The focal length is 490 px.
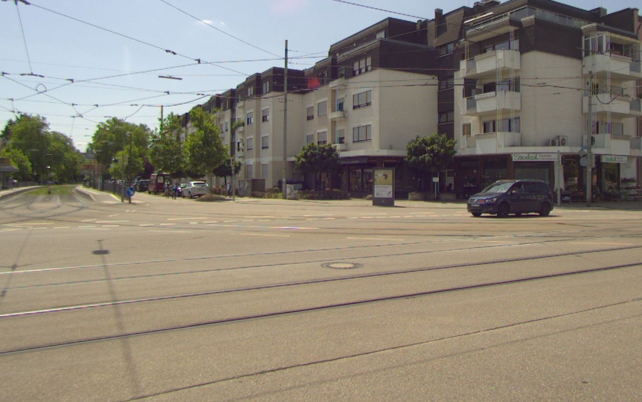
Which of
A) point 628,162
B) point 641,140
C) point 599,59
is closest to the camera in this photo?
point 599,59

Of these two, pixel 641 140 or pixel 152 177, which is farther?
pixel 152 177

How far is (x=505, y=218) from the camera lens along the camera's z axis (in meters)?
18.2

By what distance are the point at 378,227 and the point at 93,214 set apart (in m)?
10.9

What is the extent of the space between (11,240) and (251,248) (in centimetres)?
513

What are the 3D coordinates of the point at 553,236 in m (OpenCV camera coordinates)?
(5.91, 0.86, 12.41)

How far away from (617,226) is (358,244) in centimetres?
977

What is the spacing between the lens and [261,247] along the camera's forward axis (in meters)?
10.2

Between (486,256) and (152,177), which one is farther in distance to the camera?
(152,177)

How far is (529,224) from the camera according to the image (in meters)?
15.8

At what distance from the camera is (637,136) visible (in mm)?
36161

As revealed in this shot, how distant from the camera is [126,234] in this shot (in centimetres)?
1184

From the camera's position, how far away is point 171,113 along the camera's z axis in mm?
56341

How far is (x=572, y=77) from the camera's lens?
34949 mm

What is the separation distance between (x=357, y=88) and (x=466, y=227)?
2882cm

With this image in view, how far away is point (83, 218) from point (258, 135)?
37.1 m

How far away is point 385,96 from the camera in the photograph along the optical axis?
3929 cm

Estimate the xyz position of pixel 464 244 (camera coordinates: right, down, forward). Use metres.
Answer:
(3.15, 0.91, 10.84)

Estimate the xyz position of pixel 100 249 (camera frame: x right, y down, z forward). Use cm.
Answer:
(-415, 87, 953)

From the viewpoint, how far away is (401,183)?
40054 millimetres

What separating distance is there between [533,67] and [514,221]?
20610 mm

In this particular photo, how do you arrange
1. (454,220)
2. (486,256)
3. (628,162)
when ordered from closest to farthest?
(486,256)
(454,220)
(628,162)

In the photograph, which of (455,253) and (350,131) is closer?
(455,253)
